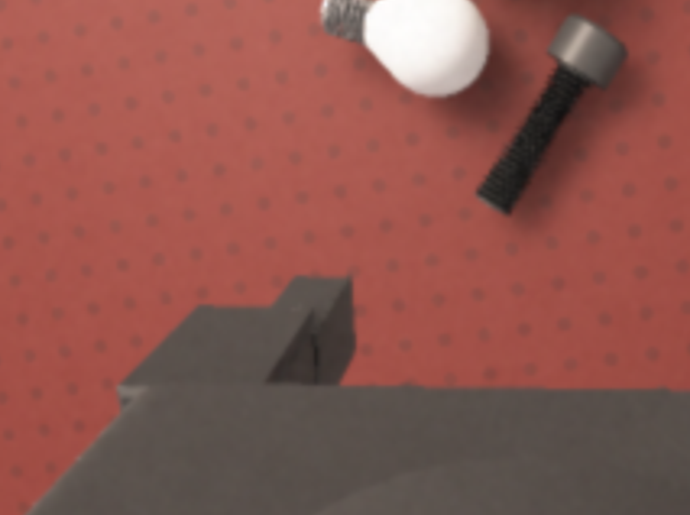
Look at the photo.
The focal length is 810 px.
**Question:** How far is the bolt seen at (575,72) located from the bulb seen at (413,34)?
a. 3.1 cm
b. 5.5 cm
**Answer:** b

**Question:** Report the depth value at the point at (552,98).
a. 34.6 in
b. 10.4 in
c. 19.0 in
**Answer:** b

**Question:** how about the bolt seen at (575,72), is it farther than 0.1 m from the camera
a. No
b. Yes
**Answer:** b

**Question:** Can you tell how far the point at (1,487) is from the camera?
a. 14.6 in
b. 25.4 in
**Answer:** a

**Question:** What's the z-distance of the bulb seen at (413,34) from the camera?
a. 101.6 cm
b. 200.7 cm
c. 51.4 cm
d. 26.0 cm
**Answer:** d

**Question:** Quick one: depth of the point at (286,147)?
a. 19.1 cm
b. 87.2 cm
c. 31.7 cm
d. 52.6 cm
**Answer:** c

